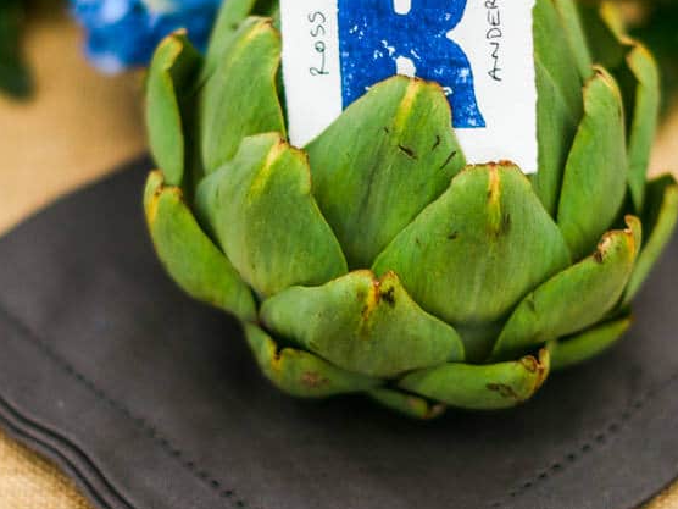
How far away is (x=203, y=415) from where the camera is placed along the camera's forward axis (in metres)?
0.58

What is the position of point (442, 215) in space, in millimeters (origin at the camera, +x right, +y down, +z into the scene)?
(32, -12, 479)

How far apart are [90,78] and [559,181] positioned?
31cm

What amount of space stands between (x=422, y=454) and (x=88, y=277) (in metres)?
0.16

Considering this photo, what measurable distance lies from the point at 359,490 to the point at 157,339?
0.11 m

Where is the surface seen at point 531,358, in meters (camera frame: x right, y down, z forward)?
(0.06, 0.03, 0.51)

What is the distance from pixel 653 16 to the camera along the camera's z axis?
75 centimetres

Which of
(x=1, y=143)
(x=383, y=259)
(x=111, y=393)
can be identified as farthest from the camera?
(x=1, y=143)

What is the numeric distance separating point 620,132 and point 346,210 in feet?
0.32

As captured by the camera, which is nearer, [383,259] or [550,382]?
[383,259]

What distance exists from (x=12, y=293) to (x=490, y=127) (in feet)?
0.71

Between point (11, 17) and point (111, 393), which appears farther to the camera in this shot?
point (11, 17)

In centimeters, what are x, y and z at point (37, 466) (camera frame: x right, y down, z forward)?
(-11, 8, 58)

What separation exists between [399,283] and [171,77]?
13cm

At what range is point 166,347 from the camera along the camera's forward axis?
603 millimetres

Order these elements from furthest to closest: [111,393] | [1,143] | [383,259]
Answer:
[1,143] > [111,393] > [383,259]

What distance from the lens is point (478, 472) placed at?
0.55m

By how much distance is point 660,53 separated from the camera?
28.8 inches

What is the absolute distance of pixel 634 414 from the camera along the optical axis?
0.58 metres

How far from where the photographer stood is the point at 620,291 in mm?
521

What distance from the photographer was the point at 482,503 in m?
0.54

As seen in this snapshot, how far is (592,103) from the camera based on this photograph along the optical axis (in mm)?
503

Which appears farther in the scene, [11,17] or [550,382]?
[11,17]
